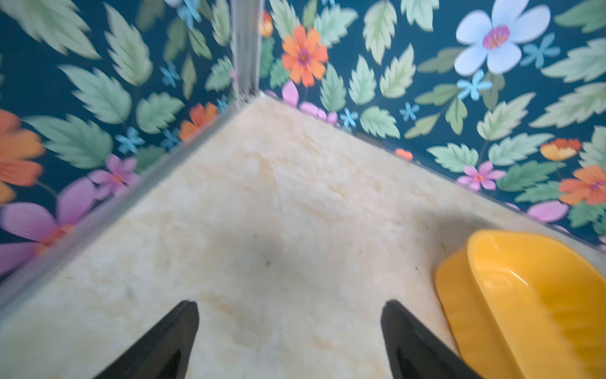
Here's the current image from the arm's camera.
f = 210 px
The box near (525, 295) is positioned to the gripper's right.
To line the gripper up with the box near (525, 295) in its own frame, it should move 296 mm to the right and 147 mm down.
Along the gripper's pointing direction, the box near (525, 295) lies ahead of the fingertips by 121 mm.
